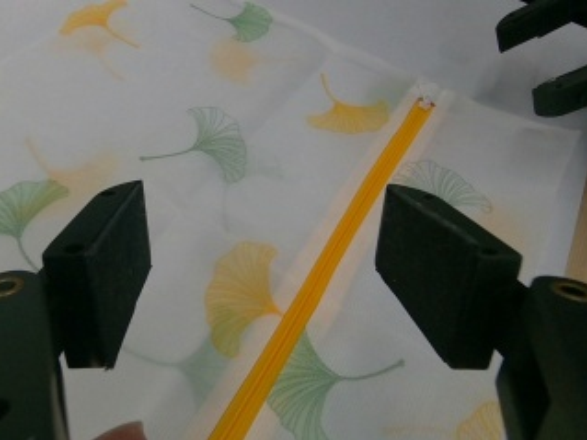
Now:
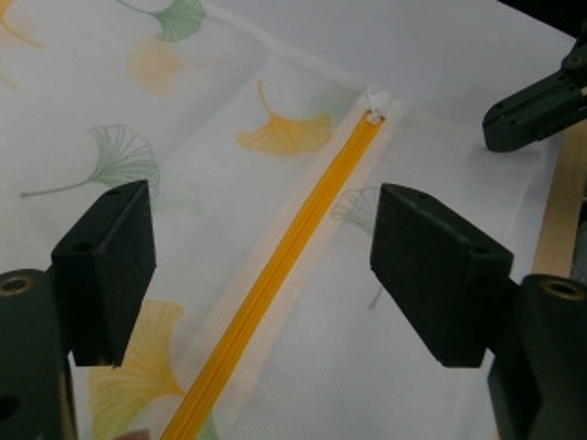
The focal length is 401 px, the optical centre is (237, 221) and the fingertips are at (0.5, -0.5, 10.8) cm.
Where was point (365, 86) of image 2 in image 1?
[415, 78]
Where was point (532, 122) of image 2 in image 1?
[578, 86]
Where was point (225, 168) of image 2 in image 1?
[300, 143]
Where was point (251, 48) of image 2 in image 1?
[313, 48]
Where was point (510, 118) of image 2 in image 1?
[557, 82]
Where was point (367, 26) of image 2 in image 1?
[413, 28]
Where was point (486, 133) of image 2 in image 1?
[535, 98]
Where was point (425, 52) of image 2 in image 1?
[467, 50]
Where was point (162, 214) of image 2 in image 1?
[251, 179]
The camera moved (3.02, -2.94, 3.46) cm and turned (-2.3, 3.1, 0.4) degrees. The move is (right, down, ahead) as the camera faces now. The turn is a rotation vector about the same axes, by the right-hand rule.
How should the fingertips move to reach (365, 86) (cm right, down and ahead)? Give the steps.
Match in image 1: (415, 78)
Lens distortion: small
Corrected for the turn = (415, 78) rotated by (2.3, -3.1, -0.4) degrees = (391, 62)
Disparity in x = 391 − 365 = 26 px
Pixels from centre = 391 − 237 = 154 px
Depth = (focal length × move right − pixels from centre × move ahead) ÷ disparity = (401 × 3.02 − 154 × 3.46) ÷ 26 = (1211.02 − 532.84) ÷ 26 = 678.18 ÷ 26 = 26.1 cm
Right of the camera = (x − centre x) × depth ÷ focal length = (365 − 237) × 26.1 ÷ 401 = 8.3 cm
Down from the camera = (y − centre y) × depth ÷ focal length = (86 − 221) × 26.1 ÷ 401 = -8.8 cm
From the fingertips = (right, down, depth) − fingertips = (8.3, -8.8, 26.1) − (0.5, -0.5, 10.8) = (7.8, -8.3, 15.3) cm
Is that point where the fingertips would close? no
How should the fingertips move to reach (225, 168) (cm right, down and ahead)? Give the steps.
Match in image 1: (300, 143)
Lens distortion: small
Corrected for the turn = (300, 143) rotated by (2.3, -3.1, -0.4) degrees = (278, 126)
Disparity in x = 278 − 225 = 53 px
Pixels from centre = 278 − 237 = 41 px
Depth = (focal length × move right − pixels from centre × move ahead) ÷ disparity = (401 × 3.02 − 41 × 3.46) ÷ 53 = (1211.02 − 141.86) ÷ 53 = 1069.16 ÷ 53 = 20.2 cm
Right of the camera = (x − centre x) × depth ÷ focal length = (225 − 237) × 20.2 ÷ 401 = -0.6 cm
Down from the camera = (y − centre y) × depth ÷ focal length = (168 − 221) × 20.2 ÷ 401 = -2.7 cm
From the fingertips = (right, down, depth) − fingertips = (-0.6, -2.7, 20.2) − (0.5, -0.5, 10.8) = (-1.1, -2.2, 9.4) cm
Is that point where the fingertips would close? no
